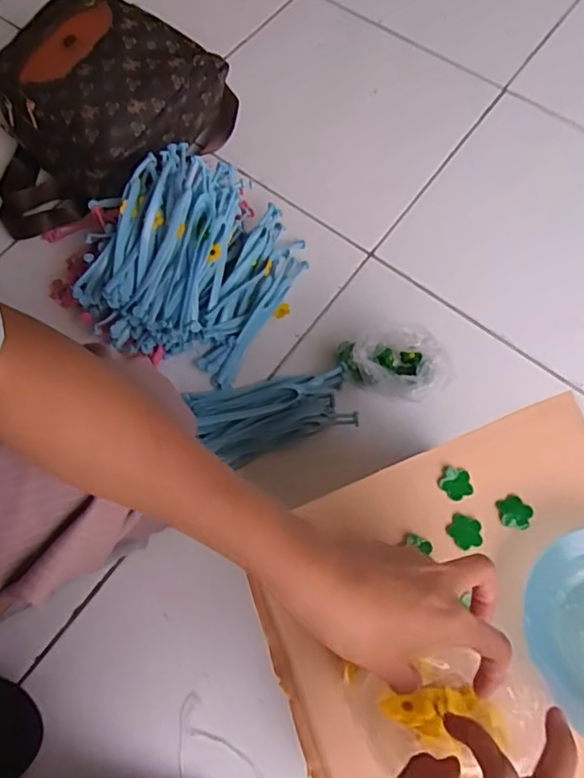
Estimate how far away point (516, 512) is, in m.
0.416
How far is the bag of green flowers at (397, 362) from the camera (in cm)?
68.4
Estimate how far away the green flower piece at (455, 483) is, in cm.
42.4
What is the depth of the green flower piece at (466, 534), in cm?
41.2
